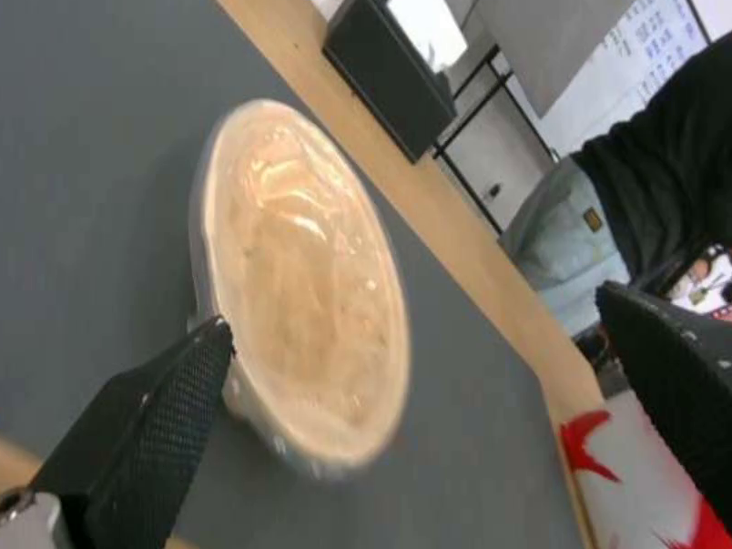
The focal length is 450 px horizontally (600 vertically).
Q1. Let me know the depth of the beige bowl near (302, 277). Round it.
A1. 12 inches

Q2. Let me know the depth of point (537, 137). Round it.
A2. 111 inches

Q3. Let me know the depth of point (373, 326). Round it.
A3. 12 inches

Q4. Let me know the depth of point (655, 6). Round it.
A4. 93 inches

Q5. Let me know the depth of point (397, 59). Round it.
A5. 25 inches

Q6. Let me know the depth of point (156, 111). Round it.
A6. 12 inches

